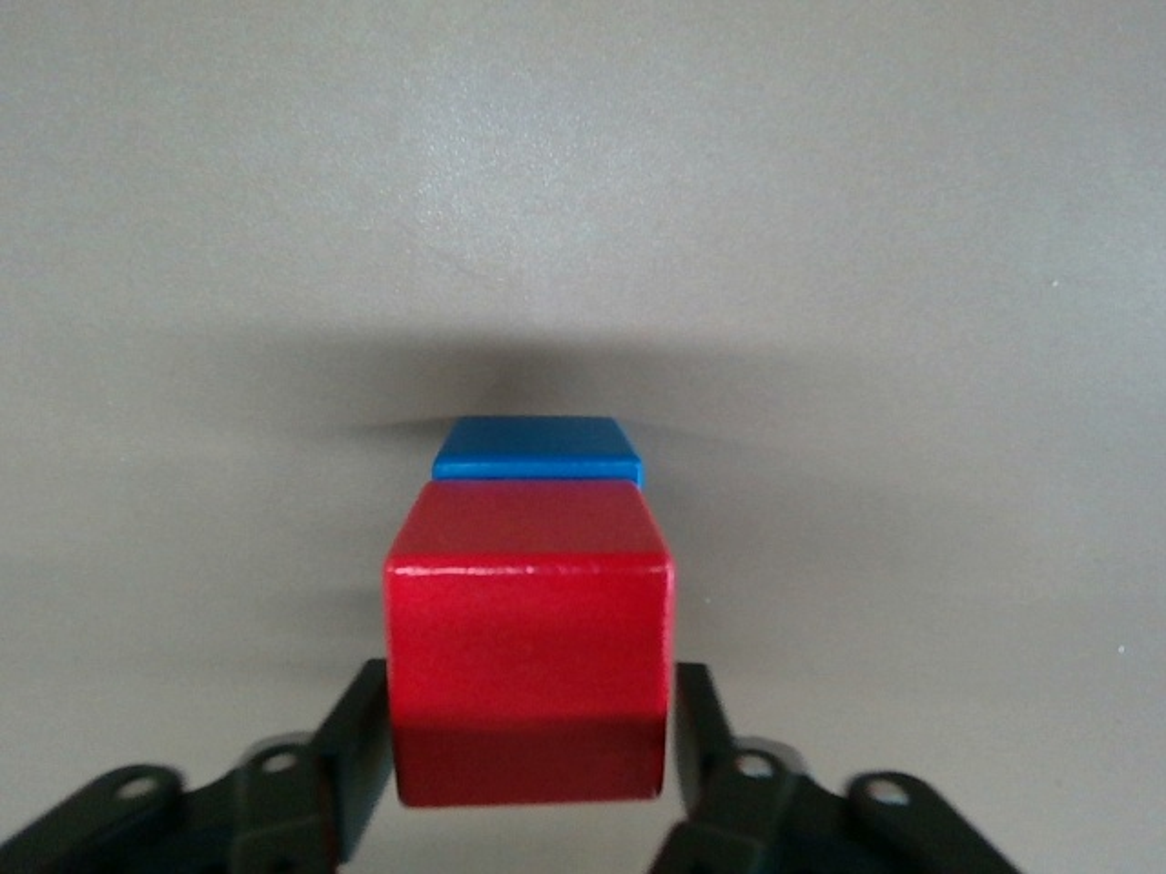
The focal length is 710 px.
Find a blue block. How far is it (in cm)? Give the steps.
Pixel: (538, 450)
Edge pixels: (444, 445), (635, 452)
Apparent size = √((635 − 444)² + (452 − 445)²) = 191 px
Real size ≈ 4.8 cm
Distance = focal length × real size / apparent size = 710 × 4.8 / 191 = 17.8 cm
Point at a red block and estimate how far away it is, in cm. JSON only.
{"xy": [531, 638], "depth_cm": 12.2}
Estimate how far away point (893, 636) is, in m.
0.235
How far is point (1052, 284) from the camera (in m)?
0.212
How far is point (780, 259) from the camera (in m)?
0.204
